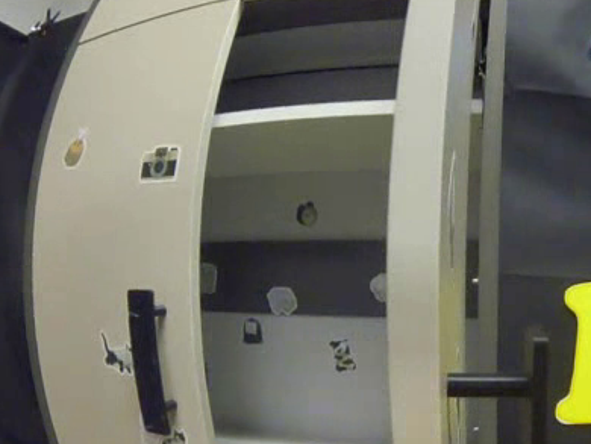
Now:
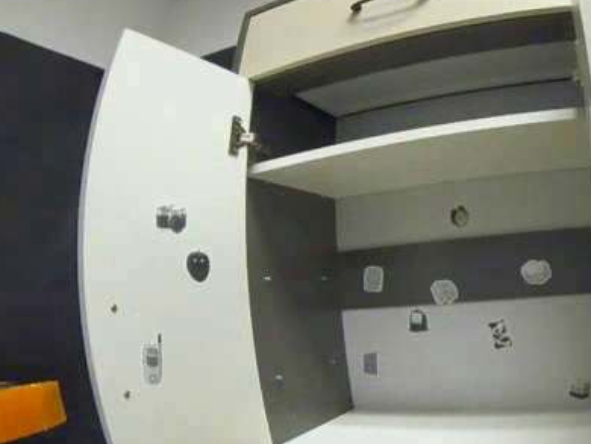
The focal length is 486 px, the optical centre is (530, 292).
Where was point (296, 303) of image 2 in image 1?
hidden
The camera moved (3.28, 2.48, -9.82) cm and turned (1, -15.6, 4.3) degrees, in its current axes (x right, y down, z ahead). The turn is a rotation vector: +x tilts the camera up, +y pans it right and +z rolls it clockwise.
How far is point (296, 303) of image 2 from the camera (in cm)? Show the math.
In image 1: hidden, so can't triangulate
Depth ≈ 72.5 cm
